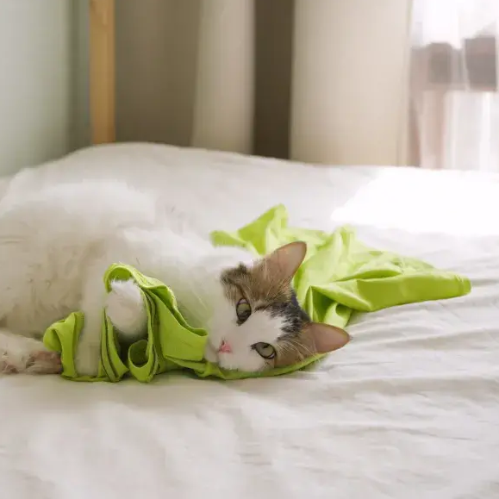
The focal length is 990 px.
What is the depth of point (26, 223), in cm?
95.0
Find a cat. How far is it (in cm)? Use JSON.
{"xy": [67, 276], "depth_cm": 93.9}
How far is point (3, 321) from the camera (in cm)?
93.2
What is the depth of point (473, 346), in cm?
87.1
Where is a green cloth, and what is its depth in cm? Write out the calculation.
Position in the image: (315, 291)
Endpoints: (53, 350), (464, 277)
Size in the image = sqrt((464 - 53)**2 + (350 - 277)**2) = 417 px
Real size ~ 40.4 cm
Distance from the camera = focal length * real size / size in the image = 990 * 40.4 / 417 = 95.9 cm
